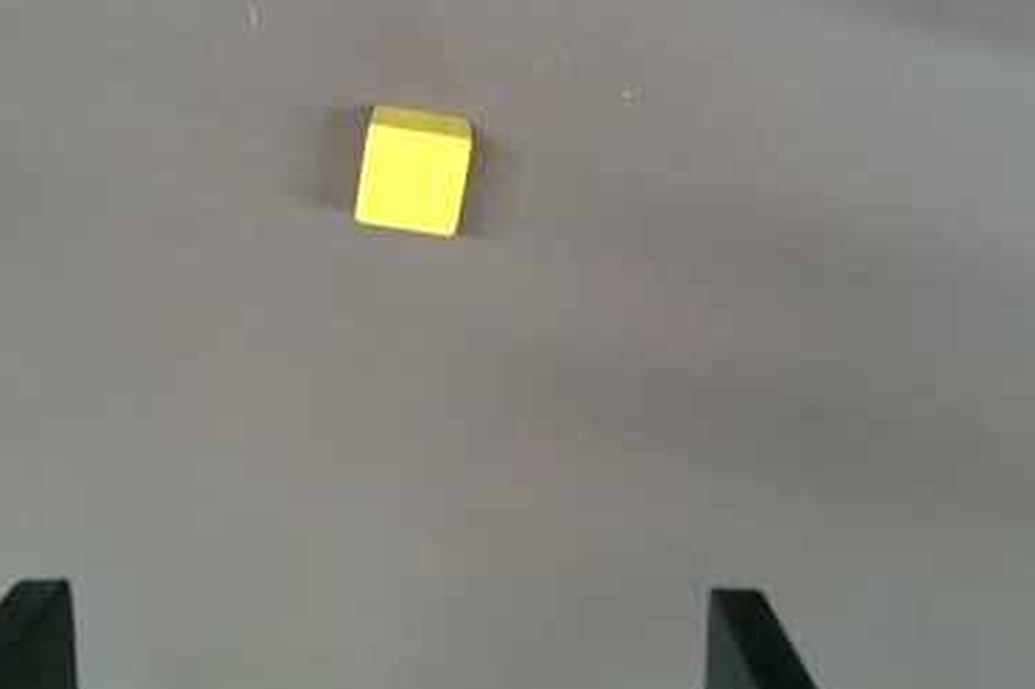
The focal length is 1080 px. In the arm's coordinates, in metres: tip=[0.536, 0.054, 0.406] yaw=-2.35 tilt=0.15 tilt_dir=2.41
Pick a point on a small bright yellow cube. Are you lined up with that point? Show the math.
Small bright yellow cube: at (419, 149)
Going straight down, the gripper lands at: (437, 145)
Error right in the image ≈ -0.008 m
Error up in the image ≈ -0.001 m
Image right, in the arm's axes = (cos(yaw), sin(yaw)) = (cos(-2.35), sin(-2.35)) = (-0.703, -0.711)
Image up, in the arm's axes = (-sin(yaw), cos(yaw)) = (0.711, -0.703)
Move = error right * image right + error up * image up = -0.008 * (-0.703, -0.711) + (-0.001) * (0.711, -0.703) = (0.005, 0.006) m
New position = tip + move = (0.536, 0.054) + (0.005, 0.006) = (0.541, 0.060) m
Distance to move = sqrt(0.005^2 + 0.006^2) = 0.008 m
Lined up (within 0.02 m)? 0.008 < 0.02, so yes
